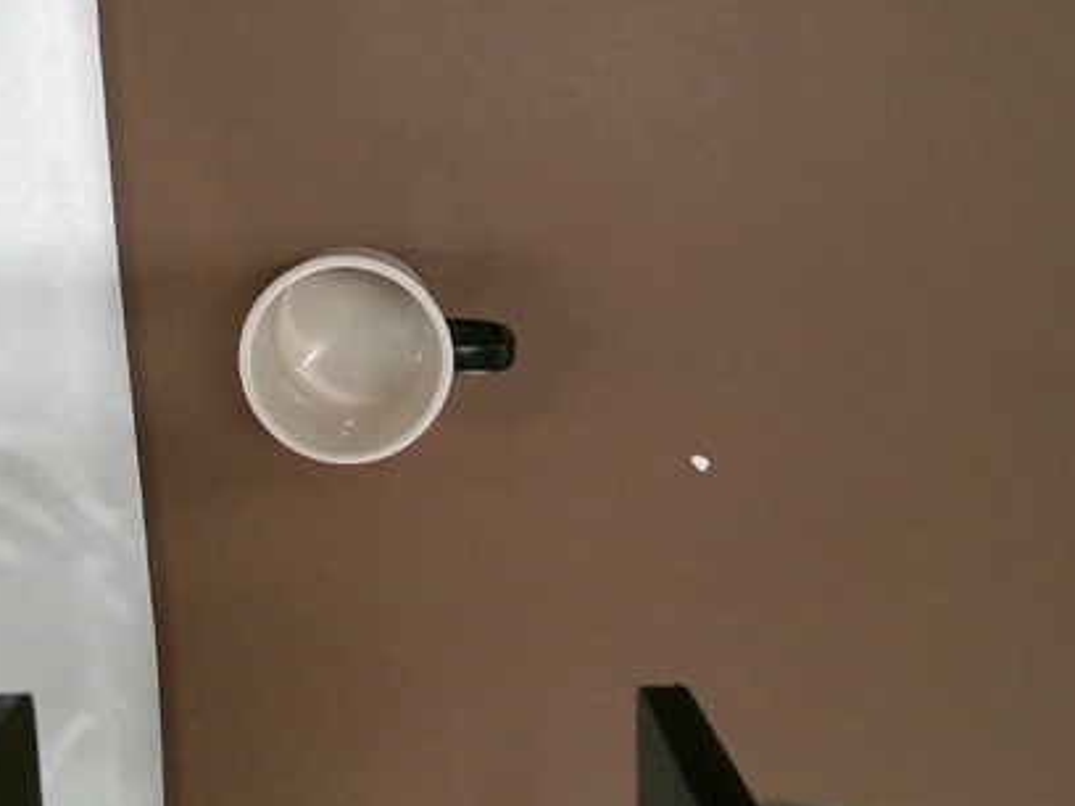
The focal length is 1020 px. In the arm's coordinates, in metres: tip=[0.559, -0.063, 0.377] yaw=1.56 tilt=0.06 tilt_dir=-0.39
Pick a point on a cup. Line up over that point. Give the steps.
Cup: at (351, 356)
Where the gripper would land: (395, 323)
Error right in the image ≈ -0.023 m
Error up in the image ≈ -0.017 m
Image right, in the arm's axes = (cos(yaw), sin(yaw)) = (cos(1.56), sin(1.56)) = (0.011, 1.000)
Image up, in the arm's axes = (-sin(yaw), cos(yaw)) = (-1.000, 0.011)
Move = error right × image right + error up × image up = -0.023 × (0.011, 1.000) + (-0.017) × (-1.000, 0.011) = (0.017, -0.023) m
Target = tip + move = (0.559, -0.063) + (0.017, -0.023) = (0.576, -0.086) m
Length of the move = √(0.017² + (-0.023)²) = 0.029 m
Lined up already (within 0.02 m)? 0.029 ≥ 0.02, so no
